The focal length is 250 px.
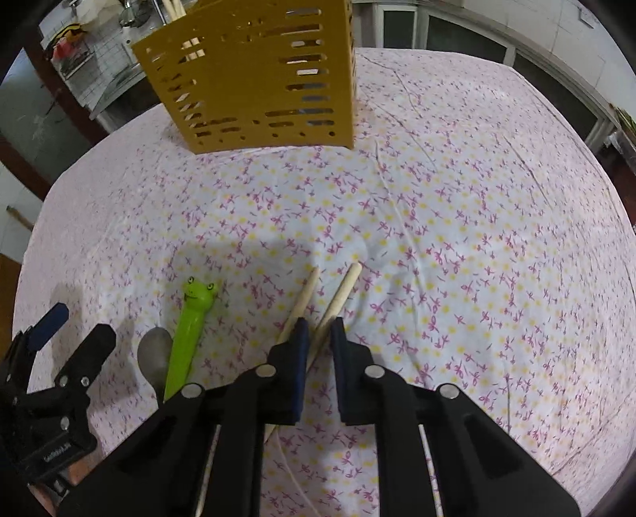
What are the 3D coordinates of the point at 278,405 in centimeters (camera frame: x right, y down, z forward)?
(-1.2, 4.5, 6.6)

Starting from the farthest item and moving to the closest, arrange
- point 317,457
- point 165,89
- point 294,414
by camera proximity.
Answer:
point 165,89 → point 317,457 → point 294,414

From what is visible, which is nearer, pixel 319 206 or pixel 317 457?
pixel 317 457

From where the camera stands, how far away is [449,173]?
0.153m

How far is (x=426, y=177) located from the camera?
154 millimetres

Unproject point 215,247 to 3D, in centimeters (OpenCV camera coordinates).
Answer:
(-6.9, -1.0, 15.3)

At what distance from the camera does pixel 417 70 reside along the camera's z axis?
0.711ft

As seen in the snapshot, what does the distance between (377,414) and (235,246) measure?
0.127 metres

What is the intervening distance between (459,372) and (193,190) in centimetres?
22.6

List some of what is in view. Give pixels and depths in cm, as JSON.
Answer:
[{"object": "yellow caddy", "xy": [254, 75], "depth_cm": 12.3}, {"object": "flowered tablecloth", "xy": [456, 222], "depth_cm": 13.8}]

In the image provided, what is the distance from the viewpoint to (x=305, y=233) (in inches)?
5.83

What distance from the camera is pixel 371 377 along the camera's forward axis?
0.234ft

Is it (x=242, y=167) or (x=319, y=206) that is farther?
(x=242, y=167)

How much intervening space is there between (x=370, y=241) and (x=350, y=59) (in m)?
0.115

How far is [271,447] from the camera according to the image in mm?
104

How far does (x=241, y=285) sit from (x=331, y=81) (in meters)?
0.140

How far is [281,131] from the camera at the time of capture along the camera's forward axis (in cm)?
16.9

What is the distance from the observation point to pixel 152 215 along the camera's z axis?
0.571ft
